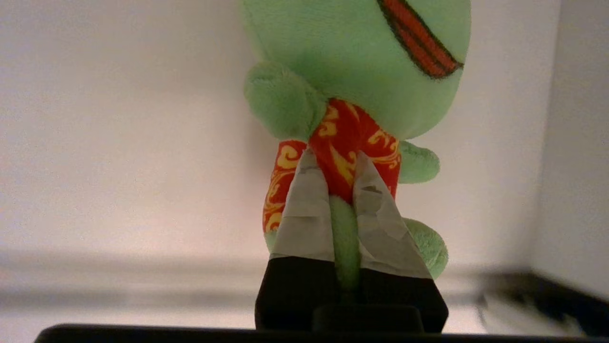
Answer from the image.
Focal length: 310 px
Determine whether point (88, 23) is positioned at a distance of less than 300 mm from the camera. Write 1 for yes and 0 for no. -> 1
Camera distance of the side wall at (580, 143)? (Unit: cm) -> Around 24.5 cm.
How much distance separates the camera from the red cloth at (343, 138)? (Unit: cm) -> It's 12.8 cm away.
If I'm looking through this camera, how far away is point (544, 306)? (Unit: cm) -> 23.7 cm, roughly.
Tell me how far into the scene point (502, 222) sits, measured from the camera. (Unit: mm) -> Point (502, 222) sits about 282 mm away.
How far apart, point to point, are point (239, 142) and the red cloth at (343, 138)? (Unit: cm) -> About 11.3 cm apart.
